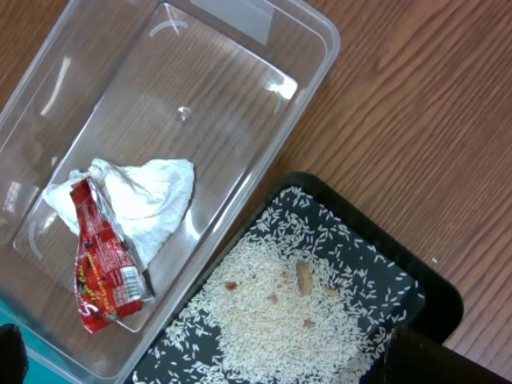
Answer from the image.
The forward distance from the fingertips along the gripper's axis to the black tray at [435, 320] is 7.2 inches.
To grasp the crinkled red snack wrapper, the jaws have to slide left.
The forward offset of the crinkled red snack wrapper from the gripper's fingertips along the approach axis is 8.3 inches.
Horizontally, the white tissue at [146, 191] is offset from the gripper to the left.
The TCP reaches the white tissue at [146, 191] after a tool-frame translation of 2.2 inches to the left, 2.3 inches down and 9.8 inches forward.
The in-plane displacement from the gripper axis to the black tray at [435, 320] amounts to 7.8 inches to the right and 5.9 inches down.
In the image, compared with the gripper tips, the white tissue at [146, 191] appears higher.
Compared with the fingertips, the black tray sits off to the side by 7.8 inches to the right.
